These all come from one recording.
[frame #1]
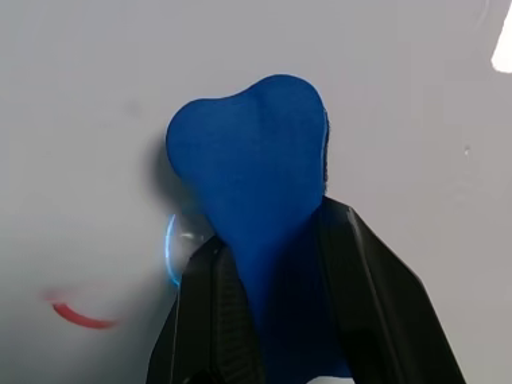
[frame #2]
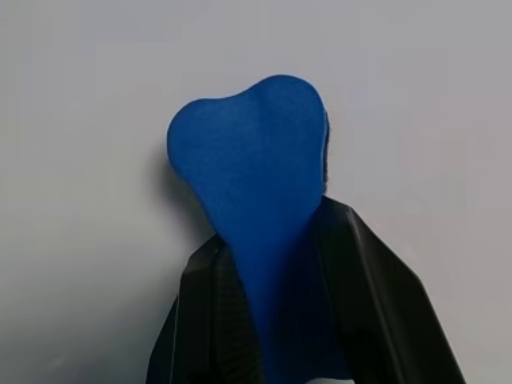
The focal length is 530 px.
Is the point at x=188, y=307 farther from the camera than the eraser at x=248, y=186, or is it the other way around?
The eraser at x=248, y=186.

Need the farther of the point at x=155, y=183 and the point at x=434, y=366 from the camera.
The point at x=155, y=183.

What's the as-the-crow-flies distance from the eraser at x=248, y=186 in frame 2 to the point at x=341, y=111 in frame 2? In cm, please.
5.3 centimetres.

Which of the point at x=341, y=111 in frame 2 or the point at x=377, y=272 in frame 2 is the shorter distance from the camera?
The point at x=377, y=272 in frame 2.

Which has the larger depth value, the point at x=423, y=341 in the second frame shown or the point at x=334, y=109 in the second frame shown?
The point at x=334, y=109 in the second frame shown.

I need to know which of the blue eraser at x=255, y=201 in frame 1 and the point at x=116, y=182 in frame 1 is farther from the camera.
The point at x=116, y=182 in frame 1.

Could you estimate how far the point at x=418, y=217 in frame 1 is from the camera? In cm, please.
16.2 centimetres.

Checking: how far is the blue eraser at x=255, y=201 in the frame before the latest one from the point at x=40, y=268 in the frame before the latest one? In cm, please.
7.6 centimetres.

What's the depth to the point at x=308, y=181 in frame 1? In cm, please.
13.2 centimetres.

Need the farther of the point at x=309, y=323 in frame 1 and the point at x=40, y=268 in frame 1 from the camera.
The point at x=40, y=268 in frame 1.

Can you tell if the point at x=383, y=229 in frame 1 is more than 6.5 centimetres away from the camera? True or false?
True.

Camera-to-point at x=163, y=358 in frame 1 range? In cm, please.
9.8 centimetres.

